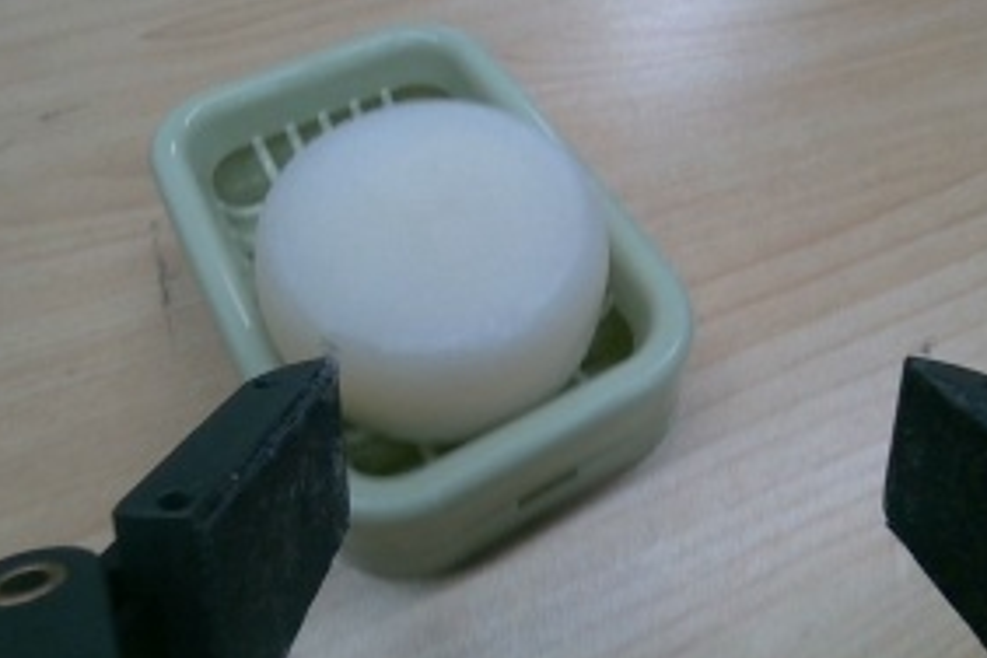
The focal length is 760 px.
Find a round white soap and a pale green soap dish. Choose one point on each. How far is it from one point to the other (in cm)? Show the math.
Round white soap: at (428, 229), depth ≈ 13.8 cm
Pale green soap dish: at (439, 498), depth ≈ 12.8 cm
Difference across the image ≈ 4.7 cm
Depth difference = 13.8 - 12.8 = 1.0 cm
Total distance = √(difference across the image² + depth difference²) = √(4.7² + 1.0²) = 4.8 cm
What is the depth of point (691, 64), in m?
0.236
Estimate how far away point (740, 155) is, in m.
0.217
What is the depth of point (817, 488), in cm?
16.6
